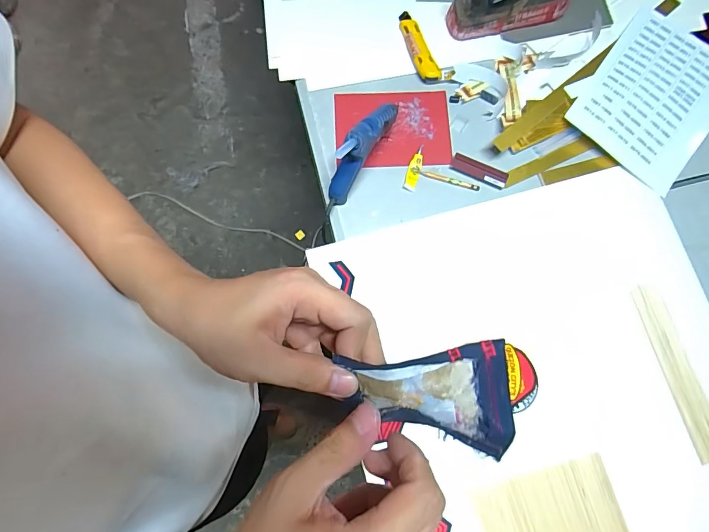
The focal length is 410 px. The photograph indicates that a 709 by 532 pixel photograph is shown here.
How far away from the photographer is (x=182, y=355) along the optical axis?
38.6cm

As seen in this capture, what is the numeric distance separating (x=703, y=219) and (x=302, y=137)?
112.4cm

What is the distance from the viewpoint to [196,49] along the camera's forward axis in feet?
4.978

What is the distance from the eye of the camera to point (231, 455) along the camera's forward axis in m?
0.448

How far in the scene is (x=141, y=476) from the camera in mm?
337

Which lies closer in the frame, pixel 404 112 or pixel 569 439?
pixel 569 439

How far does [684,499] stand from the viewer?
1.940ft

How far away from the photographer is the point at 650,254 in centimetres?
66.7

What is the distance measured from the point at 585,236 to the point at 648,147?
0.192 m

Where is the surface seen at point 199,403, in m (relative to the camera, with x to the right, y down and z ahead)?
(-0.149, 0.132, 0.394)

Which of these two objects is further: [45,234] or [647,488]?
[647,488]

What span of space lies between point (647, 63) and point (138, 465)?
0.942 metres

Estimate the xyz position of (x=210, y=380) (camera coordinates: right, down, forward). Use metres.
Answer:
(-0.146, 0.116, 0.417)

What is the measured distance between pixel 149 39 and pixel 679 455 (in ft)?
6.588

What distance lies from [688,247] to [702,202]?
0.081 m

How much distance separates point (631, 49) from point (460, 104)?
321 millimetres

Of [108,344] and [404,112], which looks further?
[404,112]

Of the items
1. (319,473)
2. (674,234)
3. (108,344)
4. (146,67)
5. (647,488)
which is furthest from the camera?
(146,67)

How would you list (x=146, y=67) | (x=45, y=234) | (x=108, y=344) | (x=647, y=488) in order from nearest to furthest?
(x=45, y=234) < (x=108, y=344) < (x=647, y=488) < (x=146, y=67)

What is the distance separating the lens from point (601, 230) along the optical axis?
0.677 metres

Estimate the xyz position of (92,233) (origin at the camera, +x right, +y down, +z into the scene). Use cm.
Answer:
(-17.9, -2.2, 28.1)

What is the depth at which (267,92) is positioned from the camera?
146.3 centimetres

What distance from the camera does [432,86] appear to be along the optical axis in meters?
0.725
